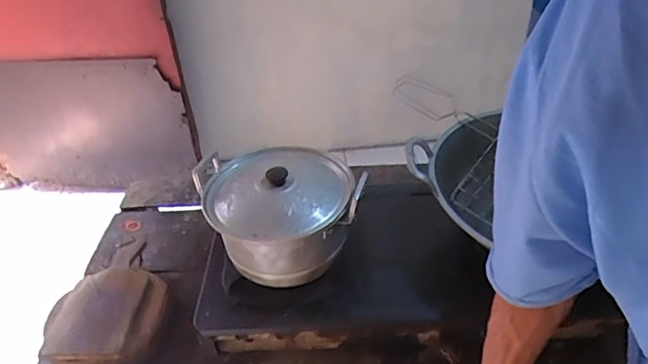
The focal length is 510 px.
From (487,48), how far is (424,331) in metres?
1.259

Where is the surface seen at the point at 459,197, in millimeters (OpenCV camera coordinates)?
(219, 25, 817)

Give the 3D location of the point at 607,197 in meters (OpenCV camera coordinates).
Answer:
(0.148, 0.008, 0.264)

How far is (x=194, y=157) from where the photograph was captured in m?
2.455

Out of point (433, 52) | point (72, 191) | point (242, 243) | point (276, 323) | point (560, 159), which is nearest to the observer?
point (560, 159)

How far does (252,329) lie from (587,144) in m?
0.608

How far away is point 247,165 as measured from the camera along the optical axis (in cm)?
80.3

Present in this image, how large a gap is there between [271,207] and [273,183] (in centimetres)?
4.1

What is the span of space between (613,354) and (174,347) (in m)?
0.687

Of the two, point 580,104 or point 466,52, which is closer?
point 580,104

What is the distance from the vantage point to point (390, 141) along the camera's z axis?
83.78 inches

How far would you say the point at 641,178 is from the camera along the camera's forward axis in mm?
245

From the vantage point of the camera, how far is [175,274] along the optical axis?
99.4cm

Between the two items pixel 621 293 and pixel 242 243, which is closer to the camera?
pixel 621 293

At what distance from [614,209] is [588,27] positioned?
0.314 ft

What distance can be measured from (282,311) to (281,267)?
9.6 cm

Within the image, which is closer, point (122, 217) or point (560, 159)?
point (560, 159)

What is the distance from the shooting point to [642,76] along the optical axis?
0.744 ft

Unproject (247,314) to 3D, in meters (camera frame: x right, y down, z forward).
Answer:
(-0.115, 0.200, 0.768)

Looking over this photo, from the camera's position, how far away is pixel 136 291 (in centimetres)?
97.9

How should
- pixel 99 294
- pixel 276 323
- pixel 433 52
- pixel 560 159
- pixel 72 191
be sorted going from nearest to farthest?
1. pixel 560 159
2. pixel 276 323
3. pixel 99 294
4. pixel 433 52
5. pixel 72 191

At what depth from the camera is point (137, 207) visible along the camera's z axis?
1183mm

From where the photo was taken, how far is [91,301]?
93.2 centimetres
